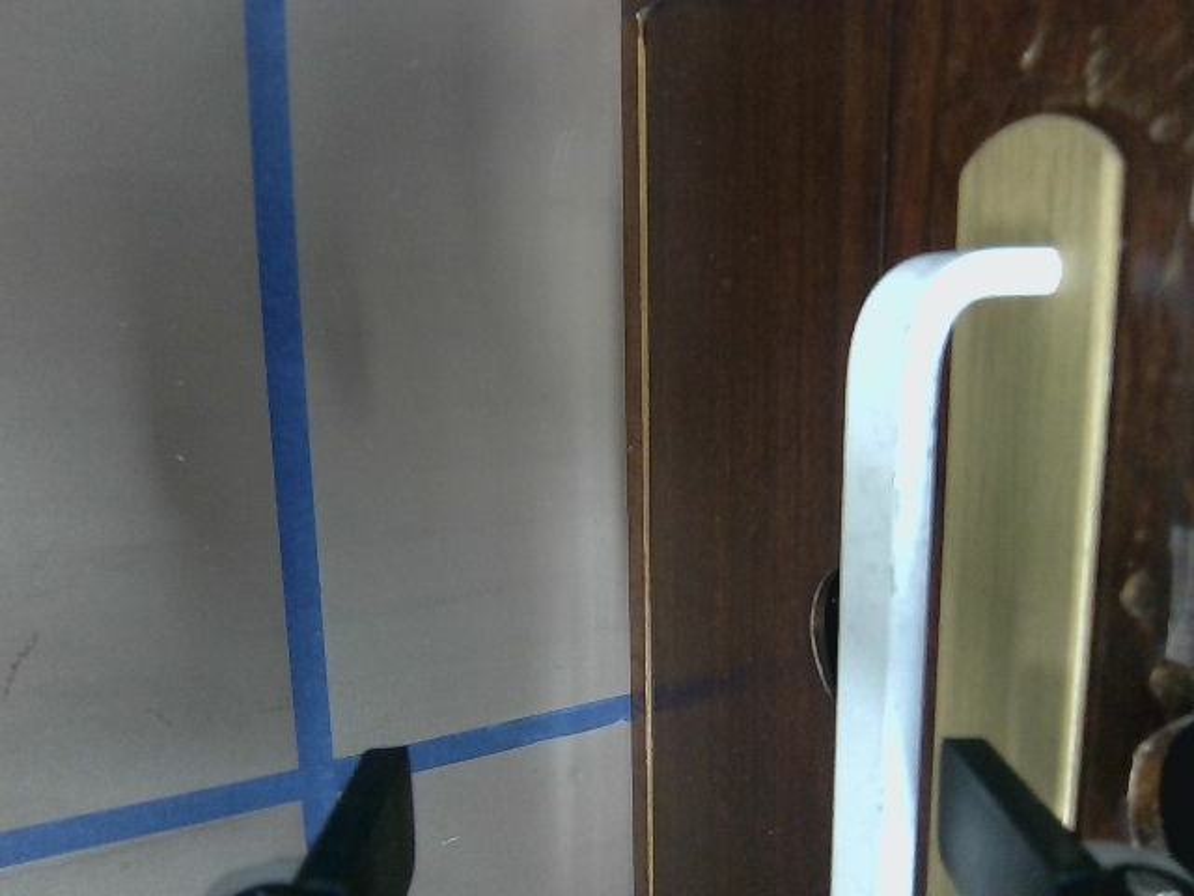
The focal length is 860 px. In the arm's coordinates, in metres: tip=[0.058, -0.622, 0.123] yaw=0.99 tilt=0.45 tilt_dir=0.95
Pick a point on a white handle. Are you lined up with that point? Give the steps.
White handle: pixel (915, 307)
Where the gripper would land: (473, 594)
Error right in the picture ≈ 0.022 m
Error up in the picture ≈ 0.081 m
Picture right, in the arm's axes = (cos(yaw), sin(yaw)) = (cos(0.99), sin(0.99)) = (0.549, 0.836)
Picture up, in the arm's axes = (-sin(yaw), cos(yaw)) = (-0.836, 0.549)
Move = error right · picture right + error up · picture up = 0.022 · (0.549, 0.836) + 0.081 · (-0.836, 0.549) = (-0.056, 0.063) m
New position = tip + move = (0.058, -0.622) + (-0.056, 0.063) = (0.002, -0.559) m
Distance to move = √((-0.056)² + 0.063²) = 0.084 m
Lined up (within 0.02 m)? 0.084 ≥ 0.02, so no
